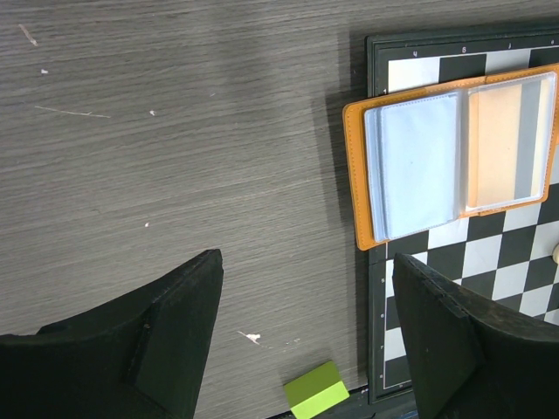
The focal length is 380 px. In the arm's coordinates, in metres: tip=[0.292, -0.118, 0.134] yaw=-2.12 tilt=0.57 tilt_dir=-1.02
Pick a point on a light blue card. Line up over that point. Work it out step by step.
Light blue card: at (418, 161)
Where the gripper would land: (256, 176)
Gap right in the image ≈ 0.103 m
Gap up in the image ≈ 0.012 m
Image right, in the arm's axes = (cos(yaw), sin(yaw)) = (cos(-2.12), sin(-2.12)) = (-0.522, -0.853)
Image up, in the arm's axes = (-sin(yaw), cos(yaw)) = (0.853, -0.522)
Move = gap right * image right + gap up * image up = 0.103 * (-0.522, -0.853) + 0.012 * (0.853, -0.522) = (-0.044, -0.094) m
Goal = tip + move = (0.292, -0.118) + (-0.044, -0.094) = (0.248, -0.212) m
Distance to move = sqrt((-0.044)^2 + (-0.094)^2) = 0.104 m
Already lined up (within 0.02 m)? 0.104 >= 0.02, so no
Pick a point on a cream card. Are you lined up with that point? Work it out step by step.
Cream card: at (497, 144)
Where the gripper would land: (256, 176)
Gap right in the image ≈ 0.163 m
Gap up in the image ≈ 0.021 m
Image right, in the arm's axes = (cos(yaw), sin(yaw)) = (cos(-2.12), sin(-2.12)) = (-0.522, -0.853)
Image up, in the arm's axes = (-sin(yaw), cos(yaw)) = (0.853, -0.522)
Move = gap right * image right + gap up * image up = 0.163 * (-0.522, -0.853) + 0.021 * (0.853, -0.522) = (-0.067, -0.150) m
Goal = tip + move = (0.292, -0.118) + (-0.067, -0.150) = (0.225, -0.268) m
Distance to move = sqrt((-0.067)^2 + (-0.150)^2) = 0.164 m
Lined up (within 0.02 m)? 0.164 >= 0.02, so no
